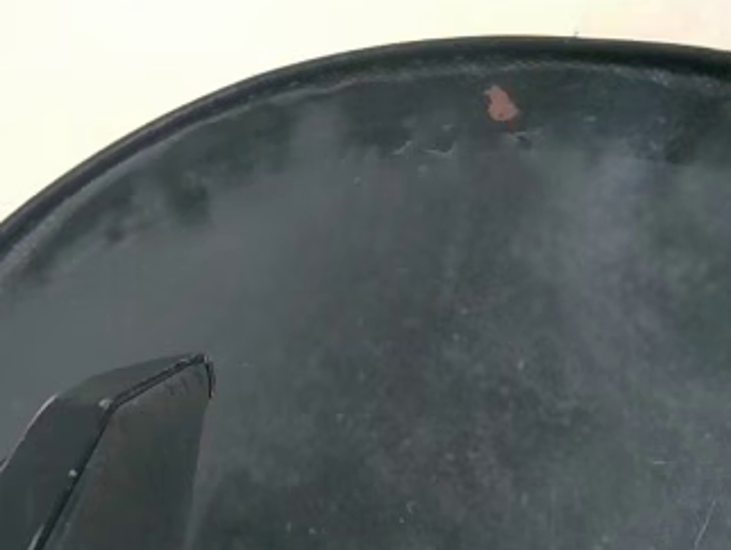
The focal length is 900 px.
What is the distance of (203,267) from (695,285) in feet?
0.225

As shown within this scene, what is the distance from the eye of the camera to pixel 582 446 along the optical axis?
0.105 meters

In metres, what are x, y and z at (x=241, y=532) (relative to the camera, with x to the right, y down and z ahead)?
(-0.014, 0.031, 0.106)

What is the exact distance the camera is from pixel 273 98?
146 millimetres

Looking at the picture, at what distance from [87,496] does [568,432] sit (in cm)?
5.9

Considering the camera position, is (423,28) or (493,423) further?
(423,28)

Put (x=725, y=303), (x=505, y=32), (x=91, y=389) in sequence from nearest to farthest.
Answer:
(x=91, y=389)
(x=725, y=303)
(x=505, y=32)

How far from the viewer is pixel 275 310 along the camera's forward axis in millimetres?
125

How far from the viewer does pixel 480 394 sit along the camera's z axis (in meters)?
0.112

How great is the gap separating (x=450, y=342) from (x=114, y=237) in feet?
0.177

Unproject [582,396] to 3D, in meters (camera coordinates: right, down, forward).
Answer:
(0.027, 0.015, 0.109)

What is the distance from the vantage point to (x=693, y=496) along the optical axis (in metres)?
0.099

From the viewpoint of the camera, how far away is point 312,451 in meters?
0.111

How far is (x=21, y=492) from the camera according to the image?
6.9 centimetres

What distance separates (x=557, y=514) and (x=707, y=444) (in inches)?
0.79

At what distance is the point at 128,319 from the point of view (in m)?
0.128

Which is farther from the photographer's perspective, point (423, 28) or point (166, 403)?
point (423, 28)

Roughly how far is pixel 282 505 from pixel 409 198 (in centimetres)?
4.9

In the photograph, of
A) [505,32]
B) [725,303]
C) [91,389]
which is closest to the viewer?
[91,389]

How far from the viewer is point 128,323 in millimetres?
128

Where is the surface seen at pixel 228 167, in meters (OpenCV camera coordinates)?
(-0.021, -0.016, 0.141)

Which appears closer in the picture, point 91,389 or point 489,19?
point 91,389
